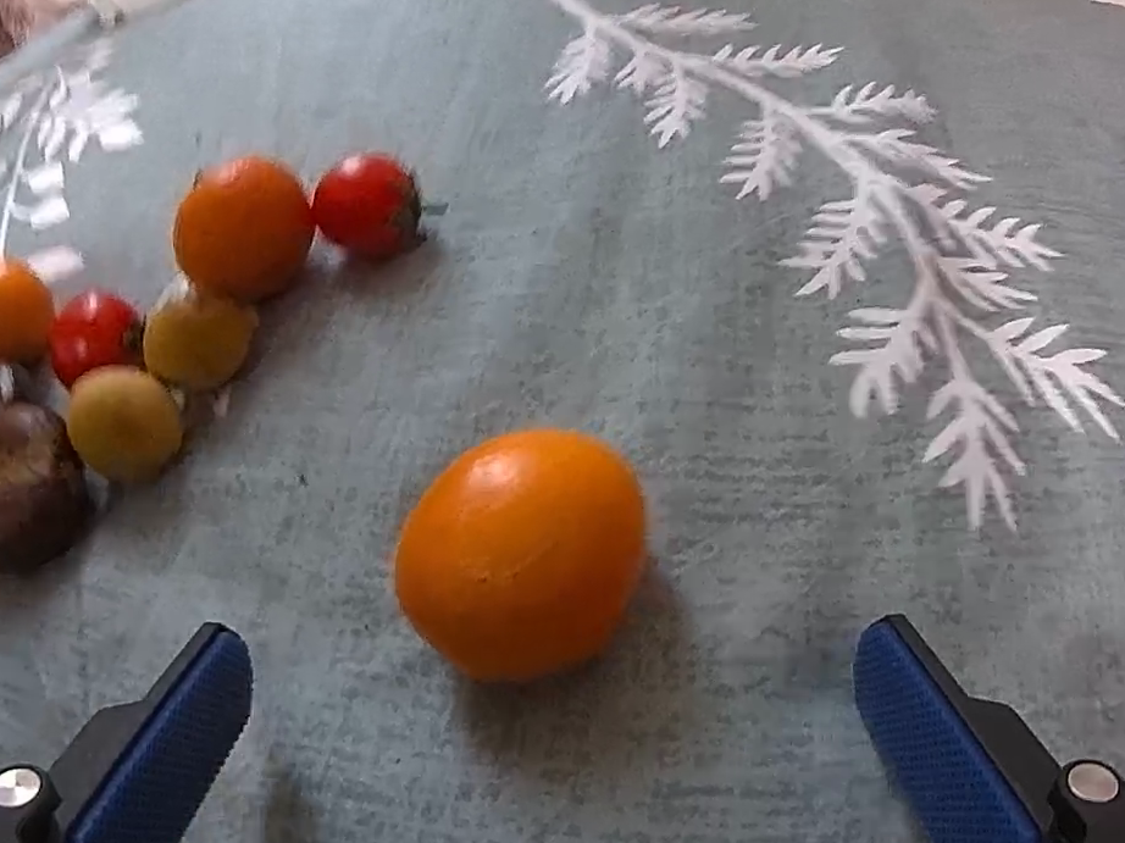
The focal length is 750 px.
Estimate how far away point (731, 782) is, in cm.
10.3
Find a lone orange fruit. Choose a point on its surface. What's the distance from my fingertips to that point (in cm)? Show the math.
Where the fingertips would meet: pixel (557, 618), depth: about 12.9 cm
Lone orange fruit: pixel (522, 554), depth: about 10.2 cm
Forward = object depth - fingertip depth = 10.2 - 12.9 = -2.7 cm
Right of the fingertips: about -0.5 cm
Down from the fingertips: about -1.7 cm
Total distance = sqrt(forward^2 + right^2 + down^2) = sqrt((-2.7)^2 + (-0.5)^2 + (-1.7)^2) = 3.2 cm
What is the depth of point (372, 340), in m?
0.173
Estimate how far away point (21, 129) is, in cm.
32.6
